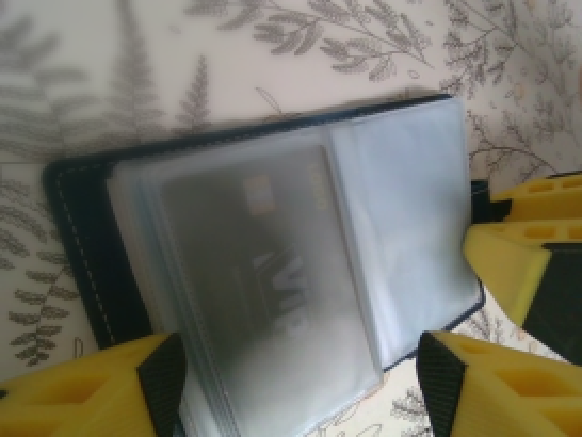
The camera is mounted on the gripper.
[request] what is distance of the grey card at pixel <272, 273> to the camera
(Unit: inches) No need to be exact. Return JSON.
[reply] {"estimate_in": 4}
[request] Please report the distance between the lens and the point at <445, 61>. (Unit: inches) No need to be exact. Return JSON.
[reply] {"estimate_in": 7}
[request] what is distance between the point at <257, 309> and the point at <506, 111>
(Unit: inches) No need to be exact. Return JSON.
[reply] {"estimate_in": 7}
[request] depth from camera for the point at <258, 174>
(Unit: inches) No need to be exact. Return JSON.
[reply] {"estimate_in": 4}
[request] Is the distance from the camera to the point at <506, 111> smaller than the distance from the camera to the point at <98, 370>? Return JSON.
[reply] {"estimate": false}
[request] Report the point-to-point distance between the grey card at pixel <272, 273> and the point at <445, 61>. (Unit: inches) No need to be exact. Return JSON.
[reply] {"estimate_in": 5}
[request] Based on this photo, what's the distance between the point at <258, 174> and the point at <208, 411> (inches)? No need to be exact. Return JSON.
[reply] {"estimate_in": 3}
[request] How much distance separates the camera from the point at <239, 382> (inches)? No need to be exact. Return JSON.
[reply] {"estimate_in": 4}
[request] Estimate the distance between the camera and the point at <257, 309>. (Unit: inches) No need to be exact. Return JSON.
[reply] {"estimate_in": 4}
